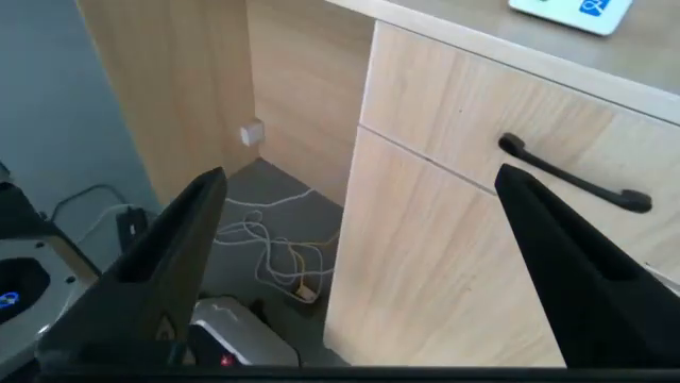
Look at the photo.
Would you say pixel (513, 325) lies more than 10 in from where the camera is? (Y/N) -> Y
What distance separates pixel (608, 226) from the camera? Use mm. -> 343 mm
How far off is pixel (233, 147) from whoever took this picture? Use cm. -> 146.6 cm
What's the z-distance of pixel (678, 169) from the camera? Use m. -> 0.278 m
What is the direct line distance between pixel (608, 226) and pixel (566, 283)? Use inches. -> 13.1 in
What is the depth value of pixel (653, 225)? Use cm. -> 31.7 cm
